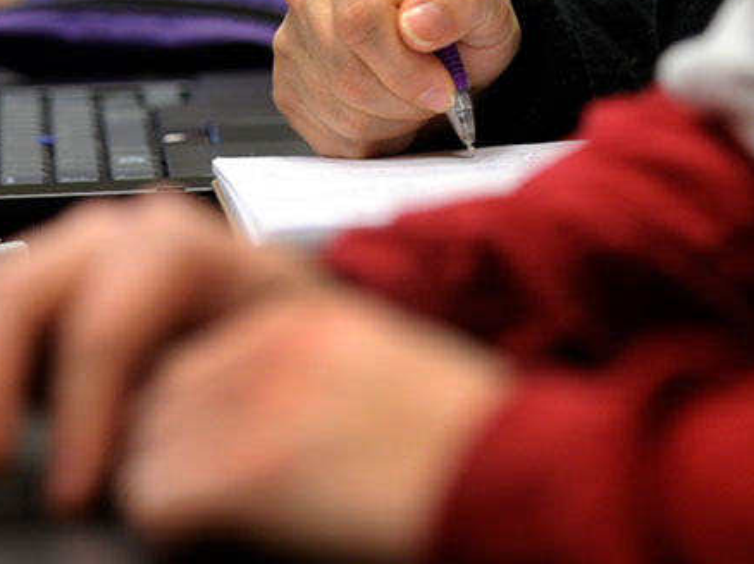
- depth reading for the lined notebook paper at pixel [364, 186]: 0.859 metres.
